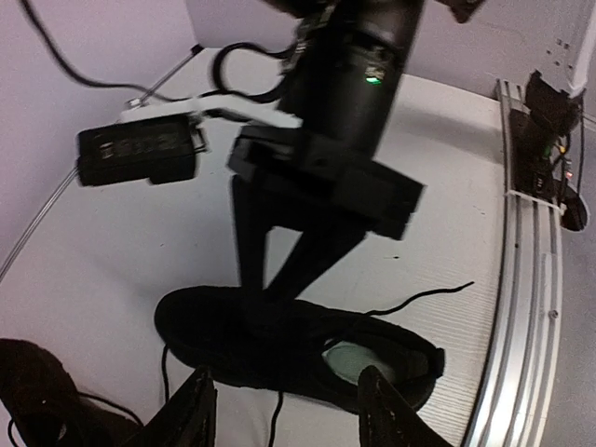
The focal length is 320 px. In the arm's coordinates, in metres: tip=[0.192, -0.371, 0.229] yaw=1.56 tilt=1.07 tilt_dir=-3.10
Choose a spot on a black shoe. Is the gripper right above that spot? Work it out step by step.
Black shoe: pixel (199, 323)
Spot straight below the gripper: (310, 403)
Error right in the image: about -0.097 m
Error up in the image: about 0.066 m
Image right, in the arm's axes = (cos(yaw), sin(yaw)) = (cos(1.56), sin(1.56)) = (0.011, 1.000)
Image up, in the arm's axes = (-sin(yaw), cos(yaw)) = (-1.000, 0.011)
Move = error right * image right + error up * image up = -0.097 * (0.011, 1.000) + 0.066 * (-1.000, 0.011) = (-0.067, -0.096) m
Goal = tip + move = (0.192, -0.371) + (-0.067, -0.096) = (0.125, -0.467) m
Length of the move = sqrt((-0.067)^2 + (-0.096)^2) = 0.117 m
Lined up (within 0.02 m)? 0.117 >= 0.02, so no
